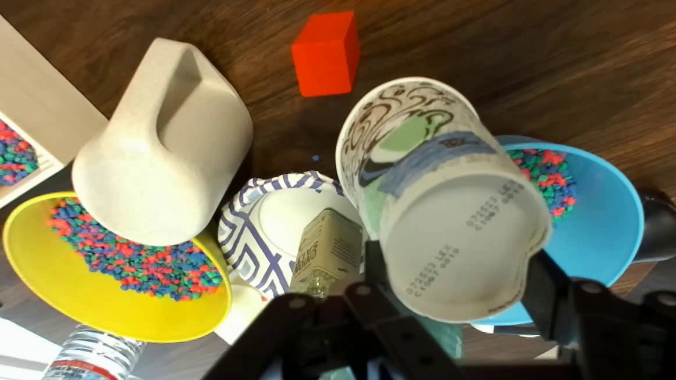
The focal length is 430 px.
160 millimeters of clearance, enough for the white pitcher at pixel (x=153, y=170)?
Yes
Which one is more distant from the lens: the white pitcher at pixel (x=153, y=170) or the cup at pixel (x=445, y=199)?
white pitcher
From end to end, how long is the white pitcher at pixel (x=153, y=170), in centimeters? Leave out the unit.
12
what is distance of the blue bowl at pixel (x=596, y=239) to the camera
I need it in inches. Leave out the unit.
13
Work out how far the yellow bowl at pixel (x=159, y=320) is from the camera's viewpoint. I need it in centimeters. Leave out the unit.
42
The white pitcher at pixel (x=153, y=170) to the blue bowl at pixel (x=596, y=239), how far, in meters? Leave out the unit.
0.31
